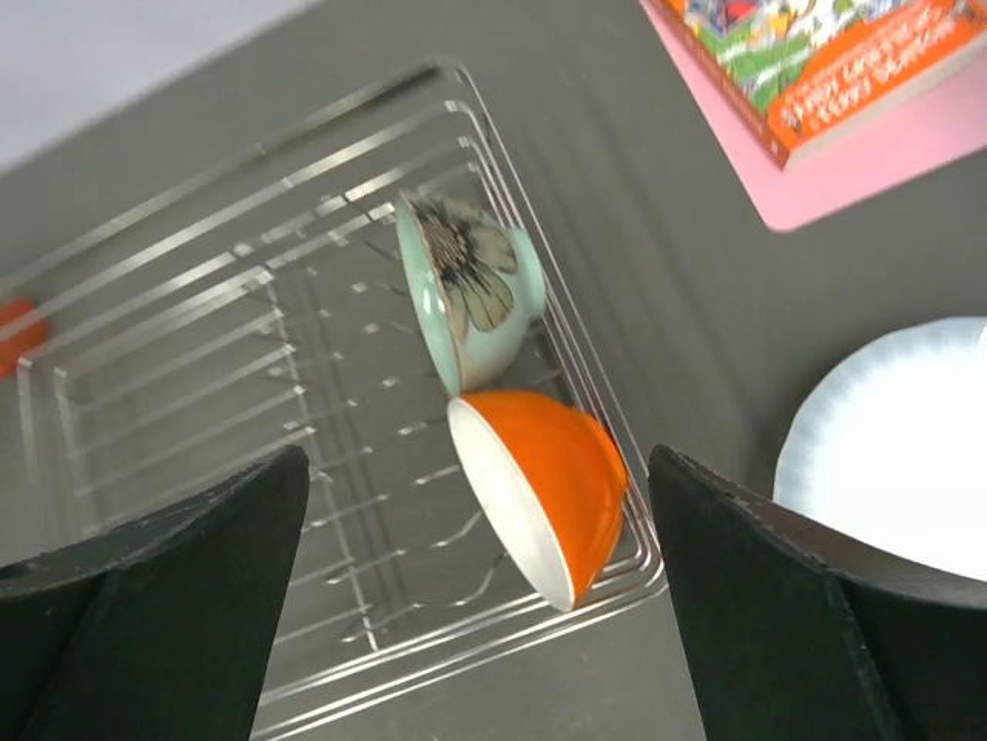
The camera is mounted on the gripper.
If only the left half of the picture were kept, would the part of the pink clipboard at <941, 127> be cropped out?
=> Yes.
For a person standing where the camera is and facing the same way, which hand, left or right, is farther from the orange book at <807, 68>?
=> Left.
